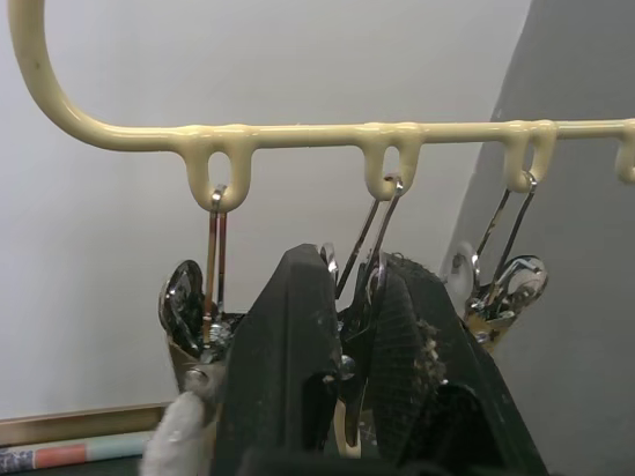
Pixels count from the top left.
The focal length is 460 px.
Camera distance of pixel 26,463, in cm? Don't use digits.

eighty-six centimetres

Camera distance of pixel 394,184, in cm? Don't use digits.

ten centimetres

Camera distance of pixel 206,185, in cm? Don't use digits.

ten centimetres

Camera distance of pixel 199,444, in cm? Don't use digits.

eight centimetres

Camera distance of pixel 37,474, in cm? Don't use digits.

eighty-six centimetres

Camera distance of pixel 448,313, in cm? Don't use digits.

seven centimetres

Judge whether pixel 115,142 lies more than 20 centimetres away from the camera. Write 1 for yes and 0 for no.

0

